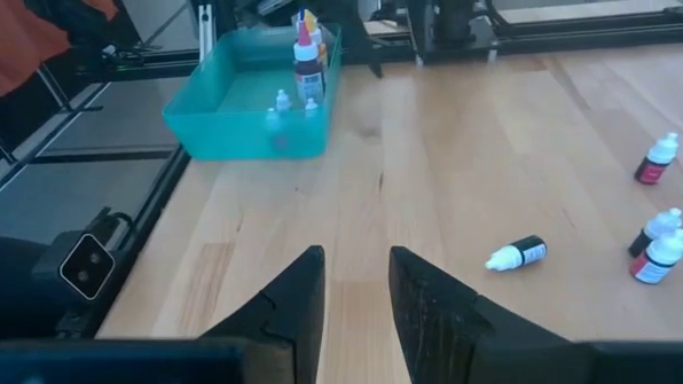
Tap the tiny bottle at (661,154) on its left side, camera view. Does the tiny bottle at (661,154) end up closer or farther, relative to the small bottle at (518,253)?
(1) farther
(2) closer
Answer: 1
If you traced a finger across the picture starting from its right side, would it hit the small bottle at (518,253) after the tiny bottle at (661,154)?
(1) yes
(2) no
Answer: 1
